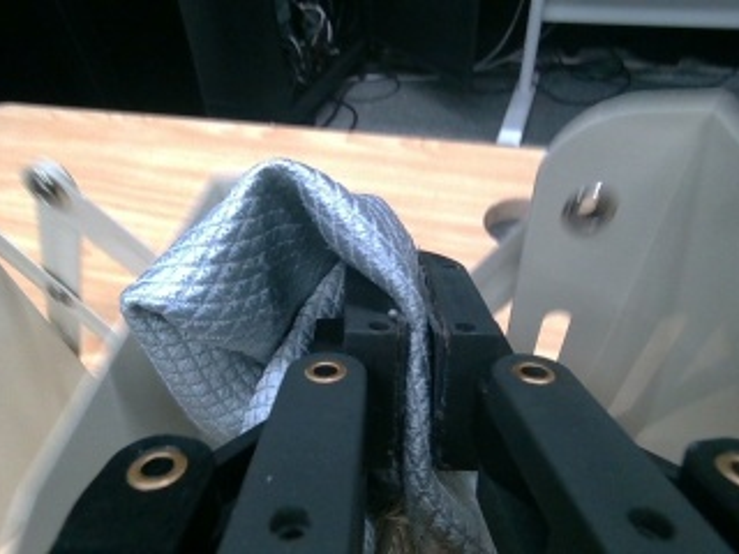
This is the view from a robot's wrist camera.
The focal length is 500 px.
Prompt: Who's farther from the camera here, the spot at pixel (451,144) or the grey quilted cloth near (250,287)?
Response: The spot at pixel (451,144)

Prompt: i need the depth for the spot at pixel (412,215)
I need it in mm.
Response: Around 328 millimeters

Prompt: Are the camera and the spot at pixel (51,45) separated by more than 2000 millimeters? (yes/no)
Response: No

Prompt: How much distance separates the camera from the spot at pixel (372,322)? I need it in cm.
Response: Around 8 centimeters

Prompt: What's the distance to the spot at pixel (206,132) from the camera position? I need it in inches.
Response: Around 17 inches

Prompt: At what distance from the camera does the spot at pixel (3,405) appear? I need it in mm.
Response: Around 188 millimeters

